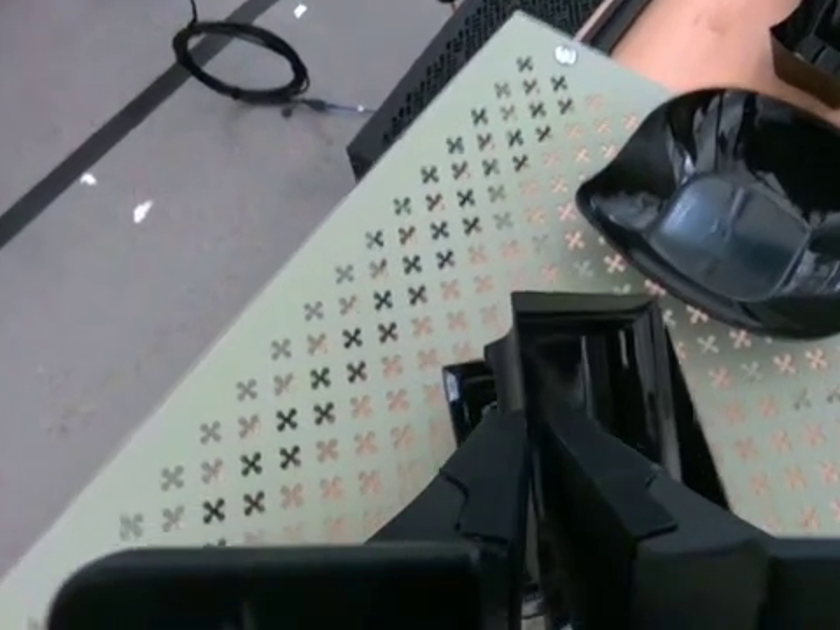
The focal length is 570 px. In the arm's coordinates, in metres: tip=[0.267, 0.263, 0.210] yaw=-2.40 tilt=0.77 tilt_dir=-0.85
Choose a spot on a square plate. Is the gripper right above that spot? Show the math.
Square plate: pixel (583, 375)
Spot straight below the gripper: (505, 473)
Gap right in the image ≈ 0.014 m
Gap up in the image ≈ 0.012 m
Image right, in the arm's axes = (cos(yaw), sin(yaw)) = (cos(-2.40), sin(-2.40)) = (-0.737, -0.675)
Image up, in the arm's axes = (-sin(yaw), cos(yaw)) = (0.675, -0.737)
Move = gap right * image right + gap up * image up = 0.014 * (-0.737, -0.675) + 0.012 * (0.675, -0.737) = (-0.002, -0.018) m
Target = tip + move = (0.267, 0.263) + (-0.002, -0.018) = (0.265, 0.245) m
Length of the move = sqrt((-0.002)^2 + (-0.018)^2) = 0.018 m
Lined up (within 0.02 m)? 0.018 < 0.02, so yes
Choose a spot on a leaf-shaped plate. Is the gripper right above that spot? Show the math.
Leaf-shaped plate: pixel (767, 210)
Spot straight below the gripper: (505, 473)
Gap right in the image ≈ 0.082 m
Gap up in the image ≈ 0.076 m
Image right, in the arm's axes = (cos(yaw), sin(yaw)) = (cos(-2.40), sin(-2.40)) = (-0.737, -0.675)
Image up, in the arm's axes = (-sin(yaw), cos(yaw)) = (0.675, -0.737)
Move = gap right * image right + gap up * image up = 0.082 * (-0.737, -0.675) + 0.076 * (0.675, -0.737) = (-0.009, -0.111) m
Target = tip + move = (0.267, 0.263) + (-0.009, -0.111) = (0.258, 0.152) m
Length of the move = sqrt((-0.009)^2 + (-0.111)^2) = 0.111 m
Lined up (within 0.02 m)? 0.111 >= 0.02, so no
